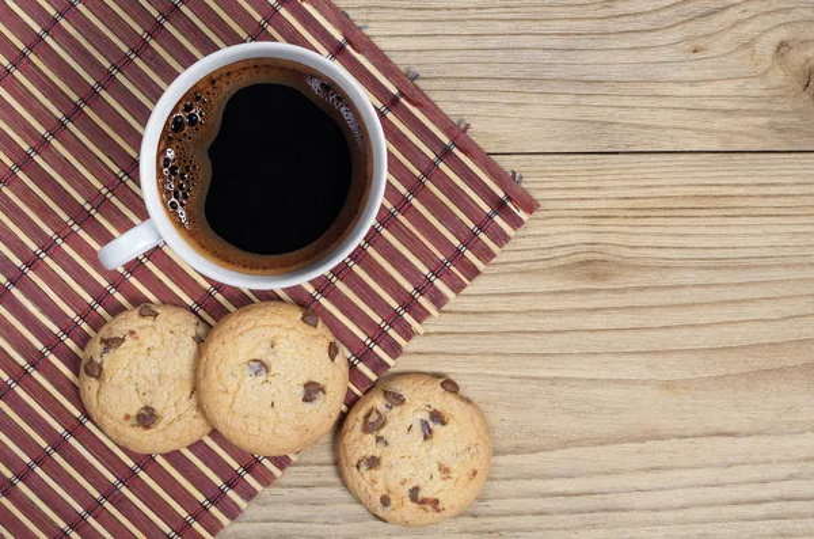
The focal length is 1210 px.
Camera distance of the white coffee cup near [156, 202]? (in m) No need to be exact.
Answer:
0.43 metres
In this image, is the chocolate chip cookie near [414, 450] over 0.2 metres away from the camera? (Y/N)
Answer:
Y
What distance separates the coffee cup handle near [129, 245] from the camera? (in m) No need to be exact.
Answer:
0.42 metres
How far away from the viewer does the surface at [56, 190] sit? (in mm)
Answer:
489 millimetres
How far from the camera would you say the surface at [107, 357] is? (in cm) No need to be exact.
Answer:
48 centimetres
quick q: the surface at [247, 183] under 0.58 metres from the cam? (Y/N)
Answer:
Y
